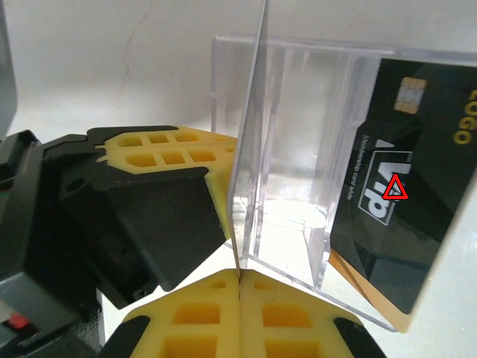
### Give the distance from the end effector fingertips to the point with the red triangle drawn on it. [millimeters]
~66 mm

